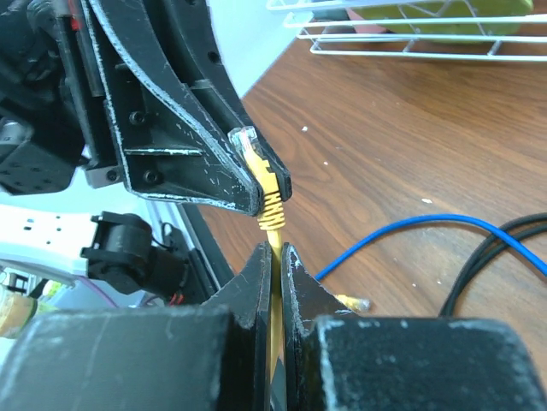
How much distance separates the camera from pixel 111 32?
0.13 metres

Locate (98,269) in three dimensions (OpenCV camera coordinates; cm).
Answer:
(-21.7, 7.0, 39.8)

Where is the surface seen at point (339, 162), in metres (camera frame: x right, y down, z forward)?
(0.077, -0.063, 0.439)

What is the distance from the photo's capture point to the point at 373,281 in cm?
33.8

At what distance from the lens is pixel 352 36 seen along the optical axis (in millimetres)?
511

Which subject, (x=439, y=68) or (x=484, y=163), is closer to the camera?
(x=484, y=163)

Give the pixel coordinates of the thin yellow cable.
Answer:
(272,234)

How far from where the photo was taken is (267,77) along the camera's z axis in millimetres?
655

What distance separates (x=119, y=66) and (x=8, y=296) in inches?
27.46

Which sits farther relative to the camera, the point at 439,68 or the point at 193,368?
the point at 439,68

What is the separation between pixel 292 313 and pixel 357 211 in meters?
0.32

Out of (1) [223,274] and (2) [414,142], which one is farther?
(1) [223,274]

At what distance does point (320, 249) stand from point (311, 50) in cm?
38.8

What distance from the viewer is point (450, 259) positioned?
304 millimetres

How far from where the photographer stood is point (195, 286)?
0.48 m

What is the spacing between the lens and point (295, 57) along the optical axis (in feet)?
2.06

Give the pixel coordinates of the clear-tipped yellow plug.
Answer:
[258, 165]

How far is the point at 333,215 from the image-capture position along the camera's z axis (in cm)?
40.6

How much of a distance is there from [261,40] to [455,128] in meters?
0.44
